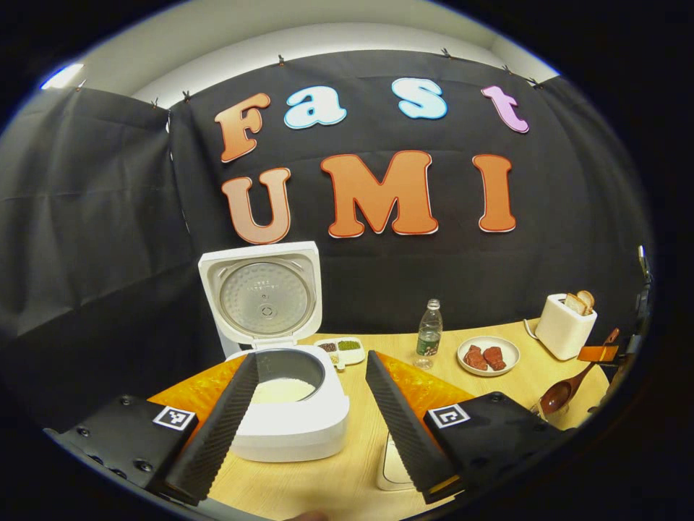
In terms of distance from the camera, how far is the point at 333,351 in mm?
694

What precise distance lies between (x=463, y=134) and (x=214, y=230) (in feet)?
3.71

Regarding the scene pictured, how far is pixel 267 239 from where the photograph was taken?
869 millimetres

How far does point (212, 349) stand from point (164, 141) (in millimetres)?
1317

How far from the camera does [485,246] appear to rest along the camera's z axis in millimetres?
682

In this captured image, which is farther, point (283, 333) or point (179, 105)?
point (179, 105)

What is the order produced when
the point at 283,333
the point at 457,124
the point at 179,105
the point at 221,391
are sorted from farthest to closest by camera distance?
the point at 179,105, the point at 457,124, the point at 283,333, the point at 221,391

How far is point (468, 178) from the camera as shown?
63.9cm

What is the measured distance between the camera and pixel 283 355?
0.48 meters

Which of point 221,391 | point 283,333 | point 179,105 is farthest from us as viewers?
point 179,105

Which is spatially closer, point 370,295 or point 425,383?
point 425,383

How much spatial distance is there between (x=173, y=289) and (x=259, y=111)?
36.75 inches

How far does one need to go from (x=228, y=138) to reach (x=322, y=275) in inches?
31.41

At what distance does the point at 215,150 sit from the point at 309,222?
0.62 m

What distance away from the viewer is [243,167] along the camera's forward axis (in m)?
0.81

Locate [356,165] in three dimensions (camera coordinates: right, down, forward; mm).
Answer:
(41, -356, 710)

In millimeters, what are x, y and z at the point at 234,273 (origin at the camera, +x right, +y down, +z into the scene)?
(-220, 30, 415)

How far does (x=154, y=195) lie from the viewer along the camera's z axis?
69.3cm

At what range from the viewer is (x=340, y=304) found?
0.85 m

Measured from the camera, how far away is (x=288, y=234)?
83.7 cm

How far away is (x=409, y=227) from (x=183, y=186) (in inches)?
41.36

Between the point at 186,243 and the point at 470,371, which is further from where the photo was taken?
the point at 186,243

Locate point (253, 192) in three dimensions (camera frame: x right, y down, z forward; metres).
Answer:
(-0.364, -0.314, 0.829)
